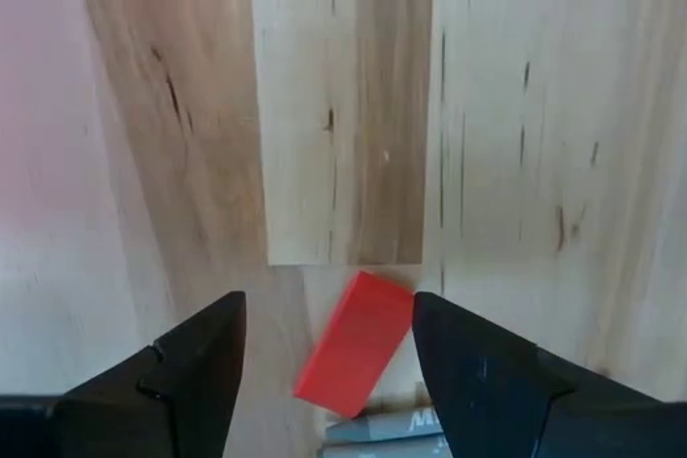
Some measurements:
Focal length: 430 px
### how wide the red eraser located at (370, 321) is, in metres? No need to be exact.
0.02 metres or so.

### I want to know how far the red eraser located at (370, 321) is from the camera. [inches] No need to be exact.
The depth is 5 inches.

